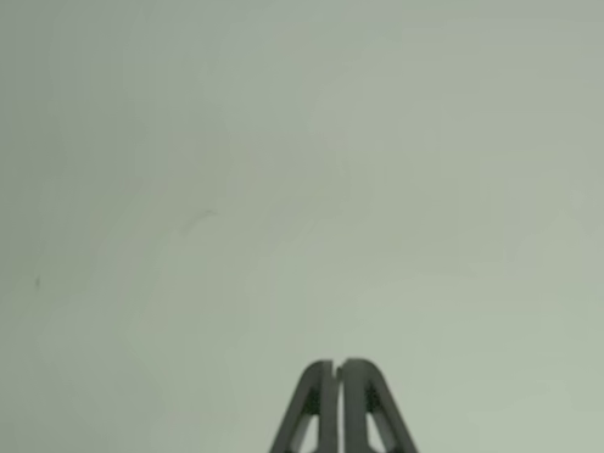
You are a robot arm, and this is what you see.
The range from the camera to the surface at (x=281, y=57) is 53.9 centimetres.
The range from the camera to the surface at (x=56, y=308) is 63.2 centimetres.
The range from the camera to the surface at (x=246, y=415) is 66.6 centimetres.
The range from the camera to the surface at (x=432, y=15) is 52.2 centimetres.
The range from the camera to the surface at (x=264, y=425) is 66.7 centimetres.
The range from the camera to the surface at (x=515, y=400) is 64.1 centimetres.
